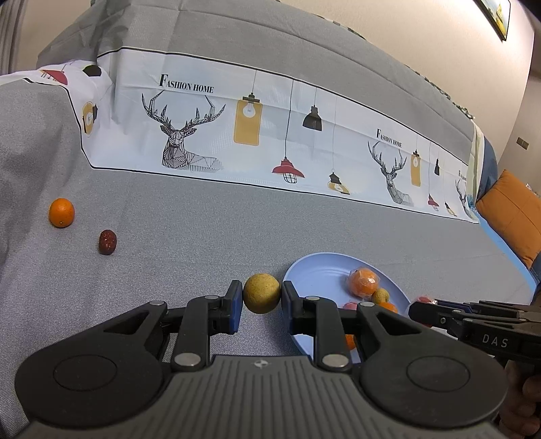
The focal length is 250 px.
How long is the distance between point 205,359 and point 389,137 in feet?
2.719

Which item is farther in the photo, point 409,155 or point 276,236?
point 409,155

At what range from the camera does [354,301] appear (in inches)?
12.28

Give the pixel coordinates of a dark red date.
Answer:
(107,241)

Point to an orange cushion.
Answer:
(514, 209)

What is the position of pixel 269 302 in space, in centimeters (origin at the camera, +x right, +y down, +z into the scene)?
(0.4, 4.3, 13.8)

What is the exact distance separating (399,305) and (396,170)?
56.5 centimetres

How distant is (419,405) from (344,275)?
322 mm

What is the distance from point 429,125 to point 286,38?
63.6 cm

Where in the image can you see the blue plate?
[314,274]

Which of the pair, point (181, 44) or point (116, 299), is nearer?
point (116, 299)

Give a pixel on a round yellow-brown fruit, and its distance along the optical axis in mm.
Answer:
(262,293), 139 mm

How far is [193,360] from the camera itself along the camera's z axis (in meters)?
0.060

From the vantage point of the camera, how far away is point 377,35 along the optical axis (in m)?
0.669

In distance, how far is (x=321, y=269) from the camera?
33.8cm

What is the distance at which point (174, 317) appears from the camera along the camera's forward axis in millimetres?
92

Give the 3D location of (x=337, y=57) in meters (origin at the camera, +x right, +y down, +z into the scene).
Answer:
(0.210, -0.476, 0.570)

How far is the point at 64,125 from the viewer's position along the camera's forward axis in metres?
0.269

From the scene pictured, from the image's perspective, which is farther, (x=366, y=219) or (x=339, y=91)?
(x=339, y=91)

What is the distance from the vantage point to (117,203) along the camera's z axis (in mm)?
328

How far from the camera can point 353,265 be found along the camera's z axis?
34.9 centimetres
